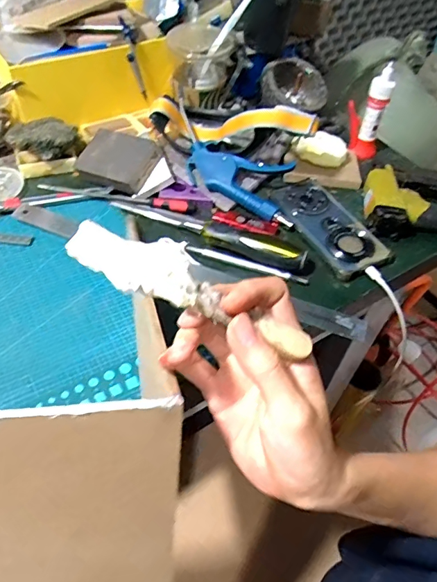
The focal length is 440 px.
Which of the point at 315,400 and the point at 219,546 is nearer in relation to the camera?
the point at 315,400

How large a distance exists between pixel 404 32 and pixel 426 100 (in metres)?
0.259

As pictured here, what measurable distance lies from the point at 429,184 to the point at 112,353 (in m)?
0.465

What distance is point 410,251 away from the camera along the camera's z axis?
55.4 centimetres

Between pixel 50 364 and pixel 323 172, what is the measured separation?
43.0cm

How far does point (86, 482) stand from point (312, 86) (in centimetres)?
68.8

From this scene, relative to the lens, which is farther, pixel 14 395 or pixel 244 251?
pixel 244 251

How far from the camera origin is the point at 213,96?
64.7 cm

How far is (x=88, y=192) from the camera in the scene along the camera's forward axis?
564 millimetres

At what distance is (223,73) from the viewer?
0.668 meters

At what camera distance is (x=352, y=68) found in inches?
40.67

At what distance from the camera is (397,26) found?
3.770ft

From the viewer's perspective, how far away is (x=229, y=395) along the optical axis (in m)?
0.268

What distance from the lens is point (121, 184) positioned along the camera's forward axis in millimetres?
555

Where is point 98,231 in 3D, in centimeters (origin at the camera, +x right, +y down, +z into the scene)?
(-6.3, -3.2, 23.4)

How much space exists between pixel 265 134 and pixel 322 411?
1.374 feet

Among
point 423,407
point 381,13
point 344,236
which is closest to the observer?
point 344,236

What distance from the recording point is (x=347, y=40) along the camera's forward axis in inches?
42.45

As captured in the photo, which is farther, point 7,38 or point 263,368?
point 7,38

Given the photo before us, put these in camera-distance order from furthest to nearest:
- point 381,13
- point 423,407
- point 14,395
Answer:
point 423,407
point 381,13
point 14,395

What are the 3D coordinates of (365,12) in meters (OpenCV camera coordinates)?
(0.355, -0.672, 1.068)

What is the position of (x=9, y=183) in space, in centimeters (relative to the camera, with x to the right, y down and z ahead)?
(-27.3, -14.0, 57.9)

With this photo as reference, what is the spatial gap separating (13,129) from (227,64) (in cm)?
32.0
